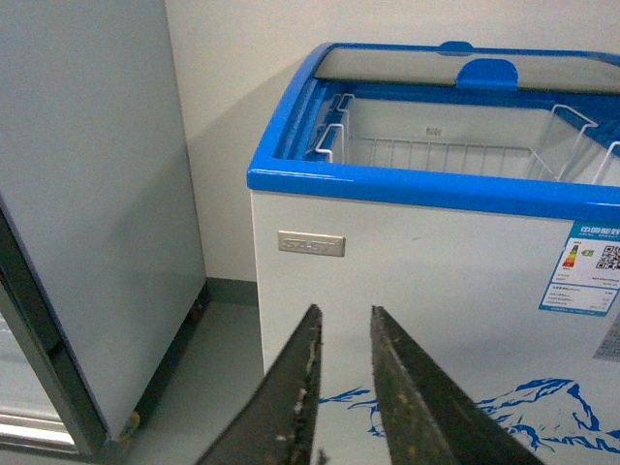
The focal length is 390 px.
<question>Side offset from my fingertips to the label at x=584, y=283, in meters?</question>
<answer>0.263 right</answer>
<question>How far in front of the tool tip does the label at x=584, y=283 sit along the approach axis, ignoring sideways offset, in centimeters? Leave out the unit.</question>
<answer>22.7</answer>
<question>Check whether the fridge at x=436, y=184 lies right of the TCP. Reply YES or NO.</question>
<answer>YES</answer>
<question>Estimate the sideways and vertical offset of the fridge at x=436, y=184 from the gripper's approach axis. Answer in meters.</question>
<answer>0.108 right, then 0.065 down</answer>
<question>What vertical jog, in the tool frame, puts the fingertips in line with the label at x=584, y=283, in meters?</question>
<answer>0.158 down</answer>
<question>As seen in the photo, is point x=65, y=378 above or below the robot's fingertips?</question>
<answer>below</answer>
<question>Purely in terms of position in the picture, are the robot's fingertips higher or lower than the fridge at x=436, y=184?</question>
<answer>lower</answer>
